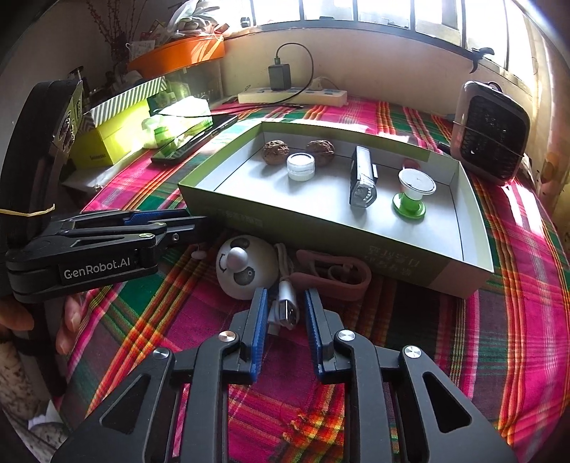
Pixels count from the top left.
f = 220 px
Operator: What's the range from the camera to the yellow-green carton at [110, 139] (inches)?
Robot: 12.0 inches
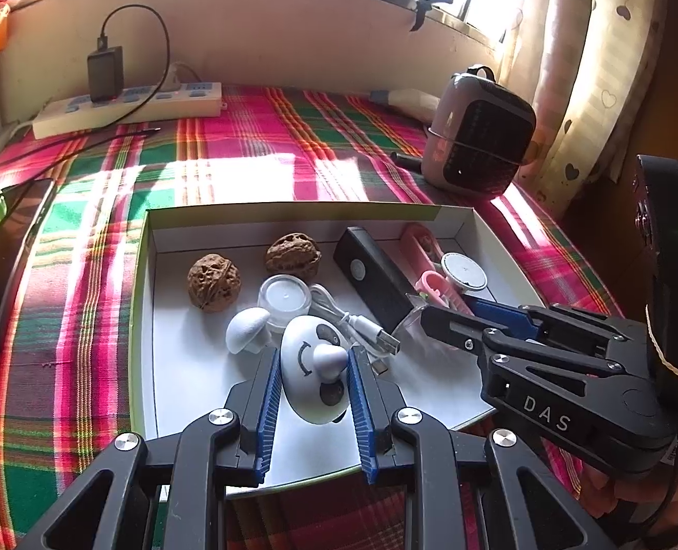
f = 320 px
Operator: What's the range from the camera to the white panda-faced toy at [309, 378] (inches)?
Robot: 4.4 inches
